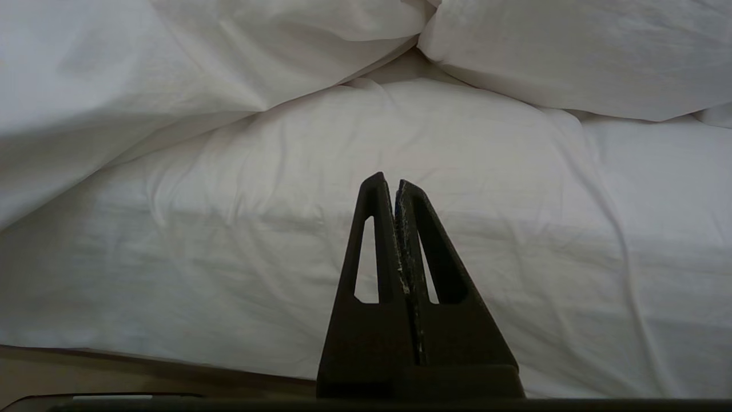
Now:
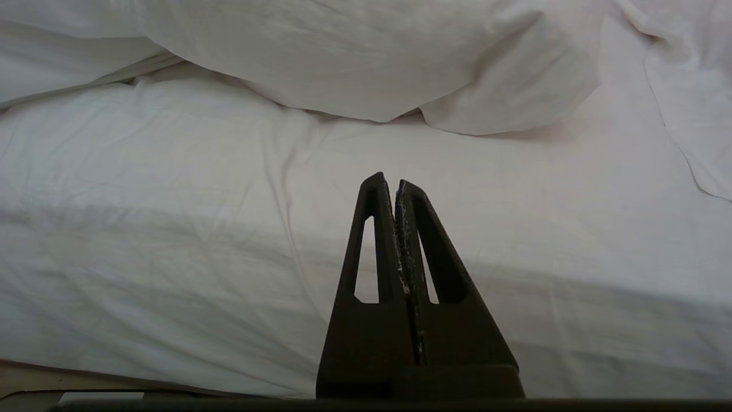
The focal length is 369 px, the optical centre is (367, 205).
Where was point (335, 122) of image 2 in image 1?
[599, 121]
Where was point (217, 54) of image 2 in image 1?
[522, 52]
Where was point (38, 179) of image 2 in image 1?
[321, 190]
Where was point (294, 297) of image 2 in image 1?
[602, 308]
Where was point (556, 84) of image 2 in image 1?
out of view
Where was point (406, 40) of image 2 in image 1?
out of view
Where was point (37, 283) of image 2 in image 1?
[297, 302]
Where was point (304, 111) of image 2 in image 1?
[565, 111]
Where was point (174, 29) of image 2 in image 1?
[494, 25]
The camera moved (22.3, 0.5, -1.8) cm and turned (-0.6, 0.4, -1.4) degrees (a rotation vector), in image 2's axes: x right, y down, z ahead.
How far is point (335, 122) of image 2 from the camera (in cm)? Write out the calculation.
Match in image 1: (599, 121)
Lens distortion: small
With the camera's turn undone = (599, 121) rotated by (0.6, -0.4, 1.4) degrees = (598, 123)
Parallax in x = 598 − 335 = 263 px
Pixels from centre = 598 − 367 = 231 px
Depth = (focal length × move right − pixels from centre × move ahead) ÷ parallax = (369 × 22.3 − 231 × (-1.8)) ÷ 263 = (8228.7 − (-415.8)) ÷ 263 = 8644.5 ÷ 263 = 32.9 cm
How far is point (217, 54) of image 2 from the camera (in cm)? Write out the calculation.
Match in image 1: (522, 52)
Lens distortion: small
With the camera's turn undone = (522, 52) rotated by (0.6, -0.4, 1.4) degrees = (523, 52)
Parallax in x = 523 − 217 = 306 px
Pixels from centre = 523 − 367 = 156 px
Depth = (focal length × move right − pixels from centre × move ahead) ÷ parallax = (369 × 22.3 − 156 × (-1.8)) ÷ 306 = (8228.7 − (-280.8)) ÷ 306 = 8509.5 ÷ 306 = 27.8 cm
